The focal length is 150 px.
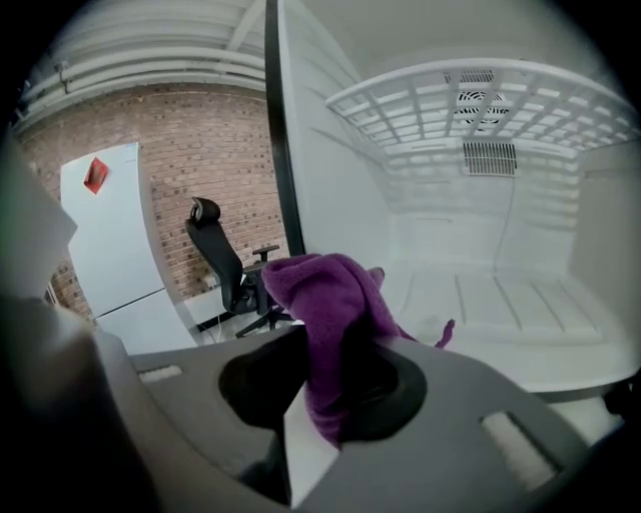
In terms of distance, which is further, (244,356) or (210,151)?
(210,151)

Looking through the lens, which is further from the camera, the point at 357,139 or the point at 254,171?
the point at 254,171

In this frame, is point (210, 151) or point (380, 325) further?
point (210, 151)

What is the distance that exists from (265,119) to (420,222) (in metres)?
1.97

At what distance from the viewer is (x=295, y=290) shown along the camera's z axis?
0.312ft

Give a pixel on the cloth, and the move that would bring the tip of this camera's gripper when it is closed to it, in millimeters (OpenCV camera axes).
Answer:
[331, 311], offset (11, -17, -17)

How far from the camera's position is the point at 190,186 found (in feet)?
3.19

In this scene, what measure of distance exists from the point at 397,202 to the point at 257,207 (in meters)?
1.51

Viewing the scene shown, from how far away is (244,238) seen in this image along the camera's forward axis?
141.0 centimetres

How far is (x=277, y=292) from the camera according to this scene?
3.78 inches

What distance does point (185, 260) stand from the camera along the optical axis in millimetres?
1030

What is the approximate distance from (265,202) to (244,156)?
20.56 inches

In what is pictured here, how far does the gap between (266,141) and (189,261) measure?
1.43m

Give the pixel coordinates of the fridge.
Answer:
[521, 322]

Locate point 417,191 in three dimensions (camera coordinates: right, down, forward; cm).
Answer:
(15.3, -10.2, 21.6)

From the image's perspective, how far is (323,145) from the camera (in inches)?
4.23

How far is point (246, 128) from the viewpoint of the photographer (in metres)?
1.19

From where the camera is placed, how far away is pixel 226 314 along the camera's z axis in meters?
1.27

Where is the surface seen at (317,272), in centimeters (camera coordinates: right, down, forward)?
(-0.4, 1.2, 9.6)
